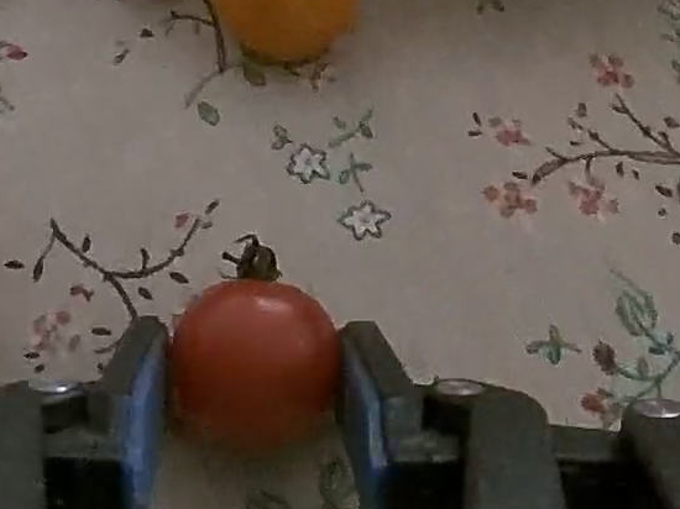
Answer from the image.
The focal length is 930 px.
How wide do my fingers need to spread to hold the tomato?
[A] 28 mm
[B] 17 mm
A
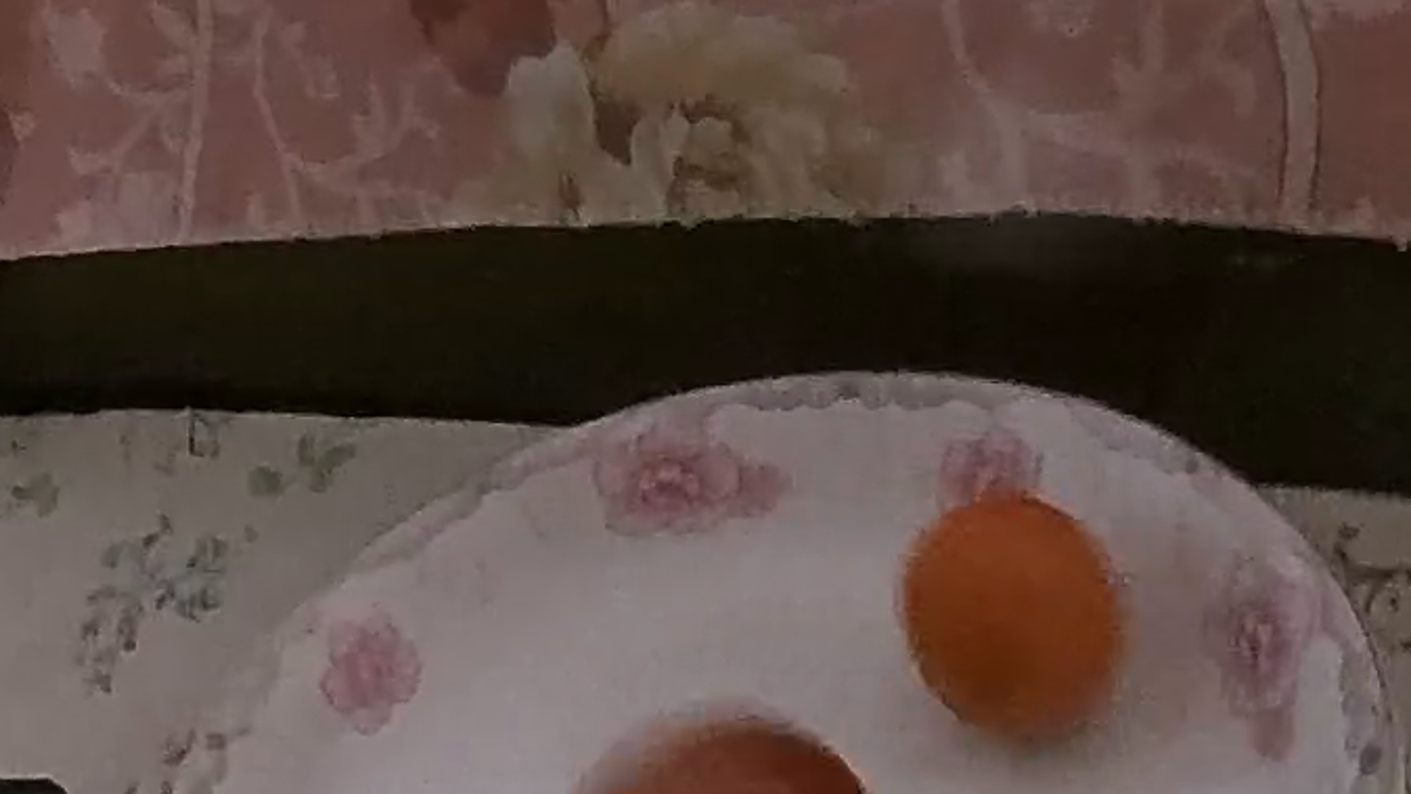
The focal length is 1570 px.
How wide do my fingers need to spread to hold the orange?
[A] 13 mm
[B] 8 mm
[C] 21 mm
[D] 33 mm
D
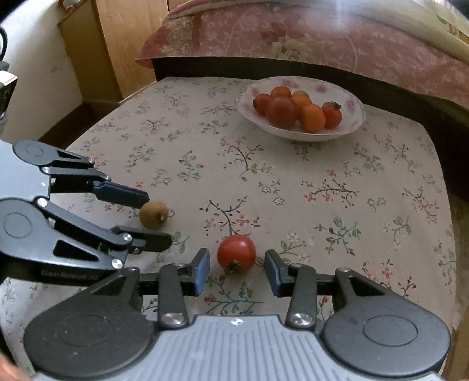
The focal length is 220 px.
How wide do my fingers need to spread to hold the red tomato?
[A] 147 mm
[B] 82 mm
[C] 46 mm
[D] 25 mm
D
